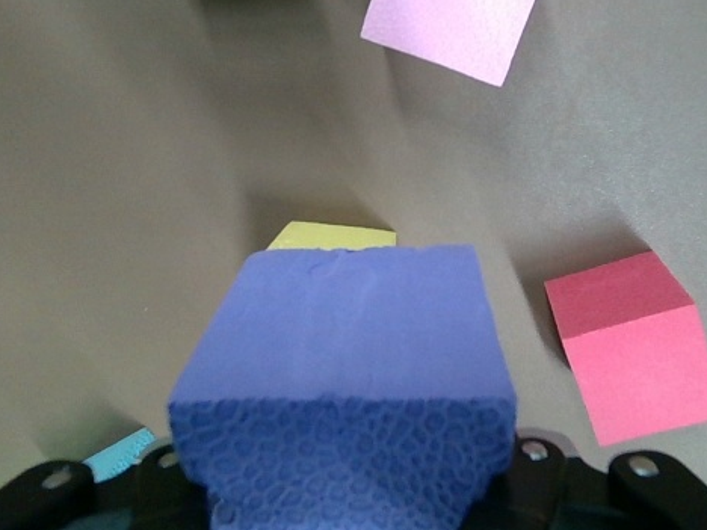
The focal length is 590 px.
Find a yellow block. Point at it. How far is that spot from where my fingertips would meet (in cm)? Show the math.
Where the fingertips would meet: at (366, 393), depth: about 16.4 cm
Yellow block: at (302, 234), depth: about 30.0 cm
Ahead = object depth - fingertip depth = 30.0 - 16.4 = 13.6 cm
Right of the fingertips: about -4.2 cm
Down from the fingertips: about -3.2 cm
Straight-line distance = sqrt(ahead^2 + right^2 + down^2) = sqrt(13.6^2 + (-4.2)^2 + (-3.2)^2) = 14.6 cm
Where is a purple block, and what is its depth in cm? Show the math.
Pixel: (343, 400)
Edge pixels: (172, 393), (514, 393)
Size in the image = 514 - 172 = 342 px
Physical size: about 5.9 cm
Distance = focal length * physical size / size in the image = 590 * 5.9 / 342 = 10.2 cm
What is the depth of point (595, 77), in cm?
28.5
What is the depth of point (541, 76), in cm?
28.7
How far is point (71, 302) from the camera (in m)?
0.343
